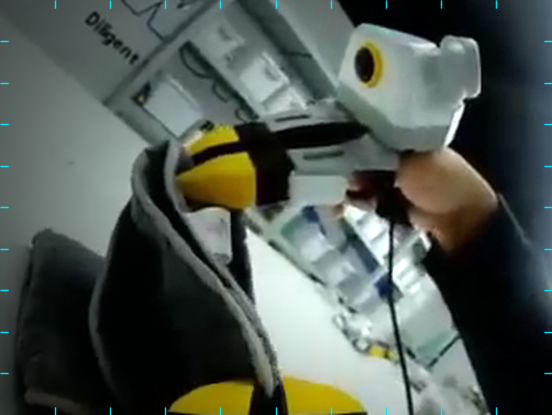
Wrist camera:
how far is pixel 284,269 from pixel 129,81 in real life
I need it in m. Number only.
1.96
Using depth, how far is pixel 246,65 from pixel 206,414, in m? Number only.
2.25
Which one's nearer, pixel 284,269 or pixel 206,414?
pixel 206,414
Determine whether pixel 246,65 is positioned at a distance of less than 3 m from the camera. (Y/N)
Y
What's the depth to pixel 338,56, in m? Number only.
3.04
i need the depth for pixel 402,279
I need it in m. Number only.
4.10
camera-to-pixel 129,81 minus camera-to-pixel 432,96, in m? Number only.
2.16
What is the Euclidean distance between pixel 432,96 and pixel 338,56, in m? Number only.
3.19
